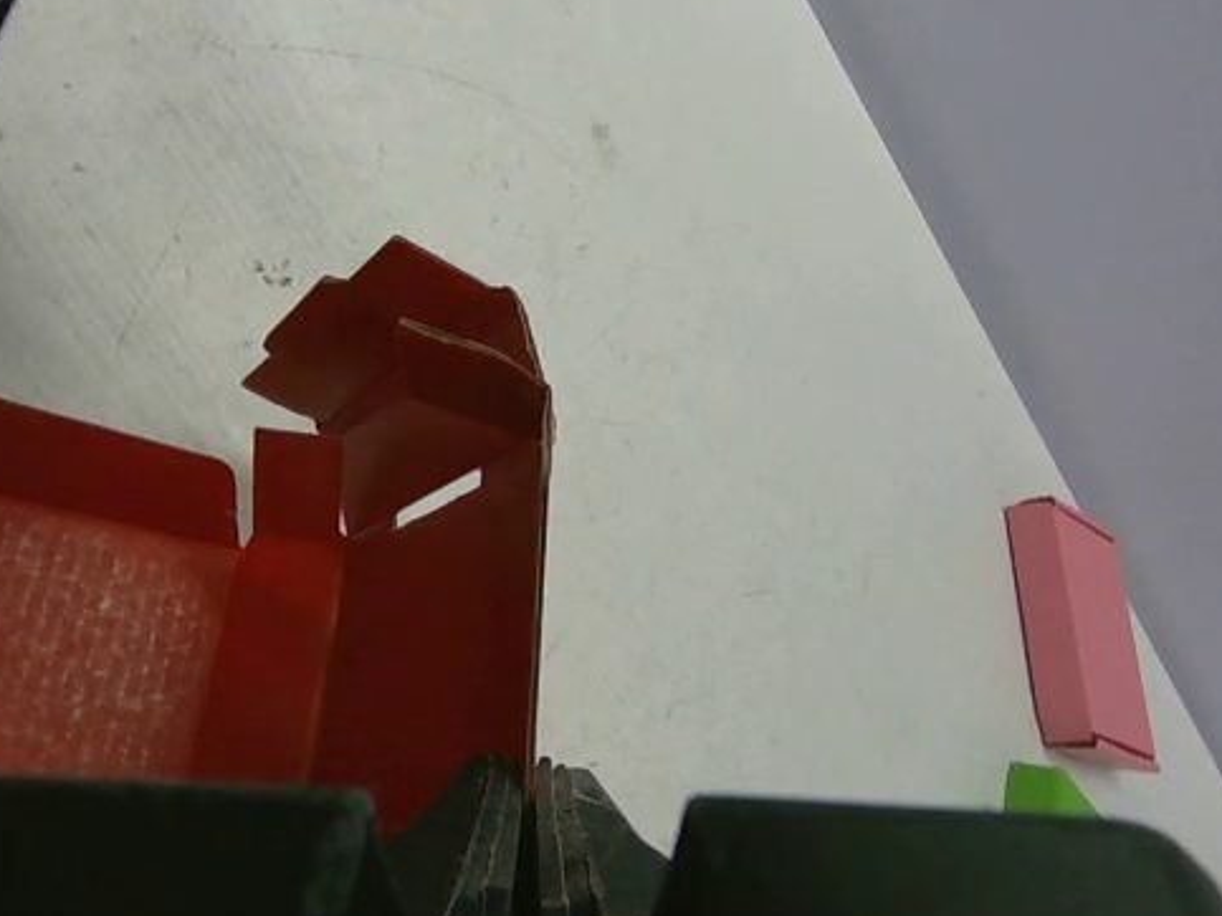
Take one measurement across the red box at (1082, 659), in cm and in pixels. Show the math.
True size ~ 13.3 cm
Edge pixels: (1053, 498), (1101, 762)
Size in the image = sqrt((1101 - 1053)**2 + (762 - 498)**2) = 268 px
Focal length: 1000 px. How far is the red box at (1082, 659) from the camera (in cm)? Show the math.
Distance = focal length * true size / size in the image = 1000 * 13.3 / 268 = 49.6 cm
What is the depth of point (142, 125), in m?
0.257
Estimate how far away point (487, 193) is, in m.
0.338
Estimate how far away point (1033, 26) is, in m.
0.557
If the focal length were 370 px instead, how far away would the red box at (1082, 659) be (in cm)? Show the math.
Distance = focal length * true size / size in the image = 370 * 13.3 / 268 = 18.4 cm
